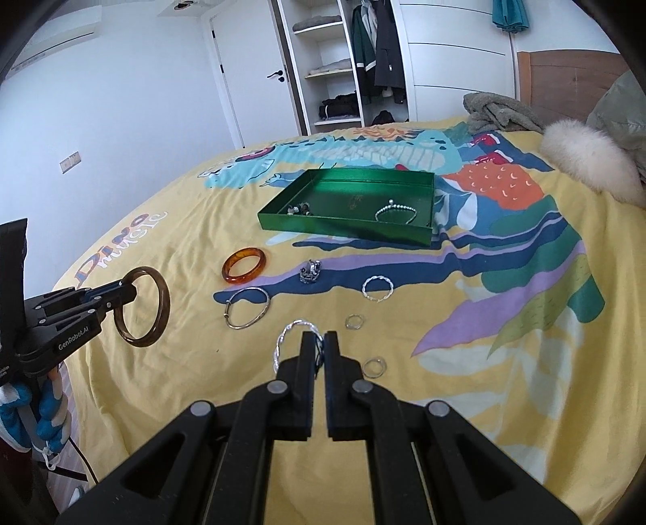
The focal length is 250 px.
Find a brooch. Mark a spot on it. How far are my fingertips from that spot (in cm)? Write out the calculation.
Where the fingertips would meet: at (321, 340), depth: about 12.9 cm
Brooch: at (310, 271), depth: about 33.1 cm
Forward = object depth - fingertip depth = 33.1 - 12.9 = 20.2 cm
Right of the fingertips: about -1.4 cm
Down from the fingertips: about -3.6 cm
Total distance = sqrt(forward^2 + right^2 + down^2) = sqrt(20.2^2 + (-1.4)^2 + (-3.6)^2) = 20.6 cm
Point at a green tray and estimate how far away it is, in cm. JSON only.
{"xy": [343, 228], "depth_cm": 37.6}
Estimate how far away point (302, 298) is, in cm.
30.9
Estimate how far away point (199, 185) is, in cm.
80.9
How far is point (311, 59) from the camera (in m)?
1.368
